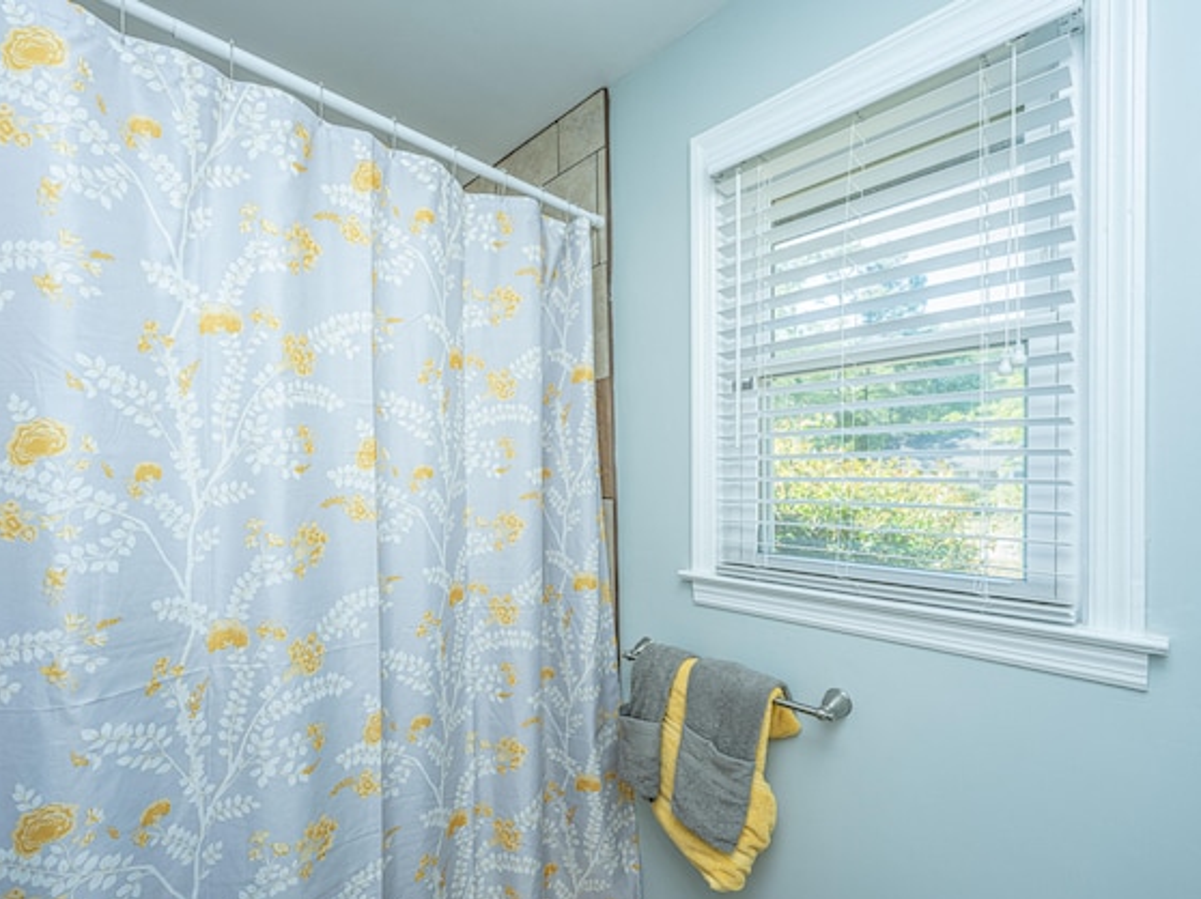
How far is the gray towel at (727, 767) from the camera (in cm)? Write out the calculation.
Edges: (742, 664), (694, 834)
Real span ~ 35.2 cm
Apparent span = sqrt((742 - 694)**2 + (834 - 664)**2) = 177 px
Focal length ~ 550 px
Distance from the camera = focal length * real span / apparent span = 550 * 35.2 / 177 = 109.4 cm
